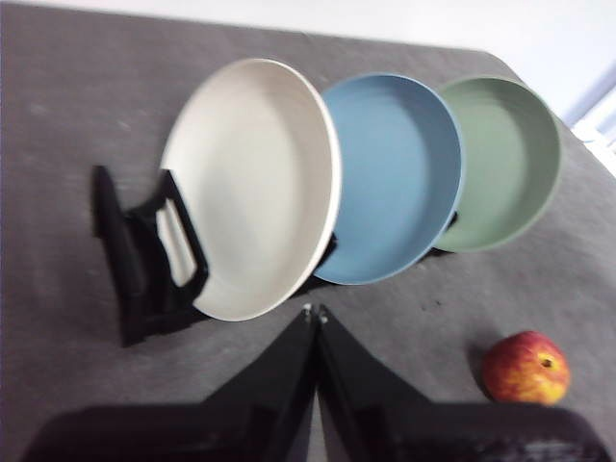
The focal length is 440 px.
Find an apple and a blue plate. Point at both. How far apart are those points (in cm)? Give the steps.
Apple: pixel (525, 368), depth ≈ 39.8 cm
Blue plate: pixel (400, 144), depth ≈ 40.9 cm
Offset across the image ≈ 23.3 cm
Depth offset = 40.9 - 39.8 = 1.1 cm
Distance = sqrt(offset across the image^2 + depth offset^2) = sqrt(23.3^2 + 1.1^2) = 23.3 cm
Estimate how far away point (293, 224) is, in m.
0.33
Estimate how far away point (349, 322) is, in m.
0.43
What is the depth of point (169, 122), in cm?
50.9
